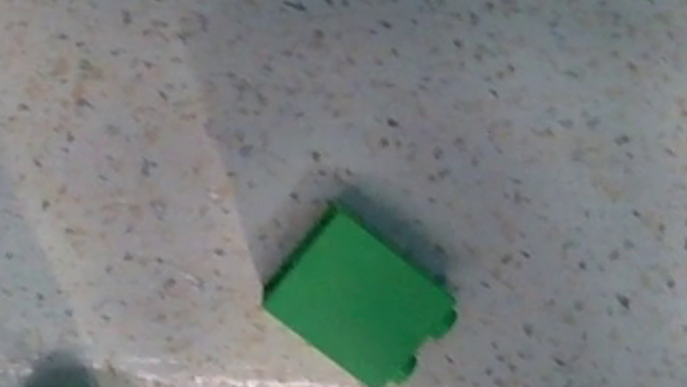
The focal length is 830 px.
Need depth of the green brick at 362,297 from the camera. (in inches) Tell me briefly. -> Estimated at 8.1 inches.
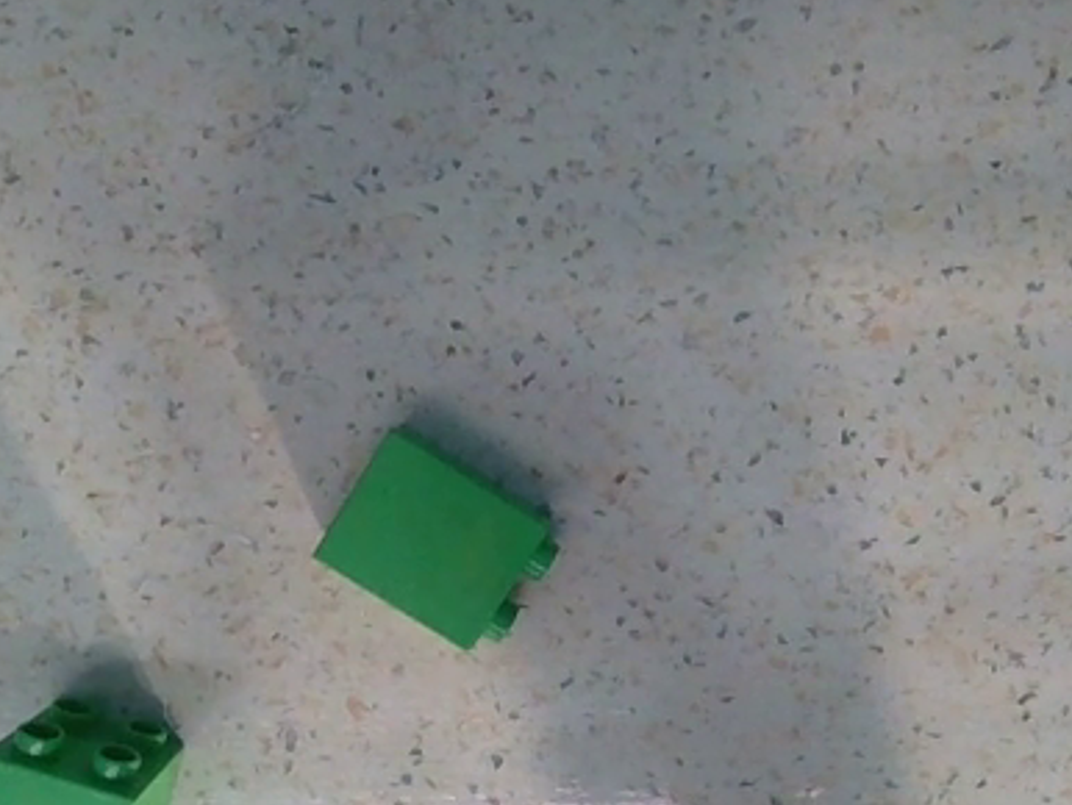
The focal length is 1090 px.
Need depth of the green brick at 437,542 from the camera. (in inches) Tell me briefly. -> Estimated at 8.8 inches.
